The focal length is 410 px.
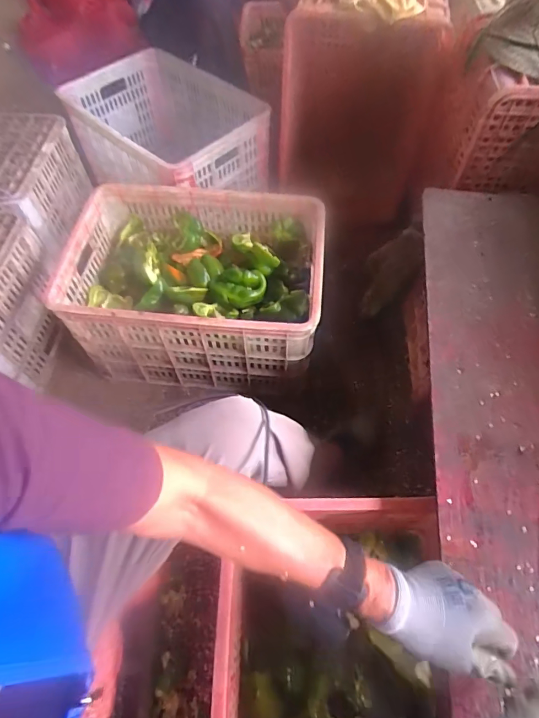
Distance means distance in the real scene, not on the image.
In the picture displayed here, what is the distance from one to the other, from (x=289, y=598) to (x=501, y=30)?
1.16m

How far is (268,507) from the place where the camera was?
36.3 cm

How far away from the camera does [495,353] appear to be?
23.69 inches

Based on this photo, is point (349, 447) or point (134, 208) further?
point (134, 208)

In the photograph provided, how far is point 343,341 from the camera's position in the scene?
1.01m

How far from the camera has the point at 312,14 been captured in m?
1.29

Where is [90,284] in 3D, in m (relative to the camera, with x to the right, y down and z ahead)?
(-0.420, -0.175, 0.959)

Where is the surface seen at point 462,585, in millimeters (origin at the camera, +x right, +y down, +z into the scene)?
(178, 209, 376)

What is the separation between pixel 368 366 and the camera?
0.99 meters

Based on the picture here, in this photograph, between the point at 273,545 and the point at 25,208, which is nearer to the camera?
the point at 273,545

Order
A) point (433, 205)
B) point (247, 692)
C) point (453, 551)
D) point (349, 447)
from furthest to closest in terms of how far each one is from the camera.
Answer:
point (349, 447)
point (433, 205)
point (247, 692)
point (453, 551)

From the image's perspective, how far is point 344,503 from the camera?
0.56 m

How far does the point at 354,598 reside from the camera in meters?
0.35

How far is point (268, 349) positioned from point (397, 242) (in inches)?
17.70

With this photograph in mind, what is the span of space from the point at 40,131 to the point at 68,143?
117 mm

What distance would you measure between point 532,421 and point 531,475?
2.99 inches

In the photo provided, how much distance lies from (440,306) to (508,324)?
108mm

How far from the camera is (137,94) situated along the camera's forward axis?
1753 mm

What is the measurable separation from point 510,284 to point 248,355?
476 mm

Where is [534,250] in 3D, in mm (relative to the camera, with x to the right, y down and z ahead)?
(462, -189, 714)

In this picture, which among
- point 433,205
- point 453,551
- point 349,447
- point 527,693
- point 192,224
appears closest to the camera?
point 527,693

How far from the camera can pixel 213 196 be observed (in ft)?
3.06

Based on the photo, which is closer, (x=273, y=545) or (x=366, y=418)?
(x=273, y=545)
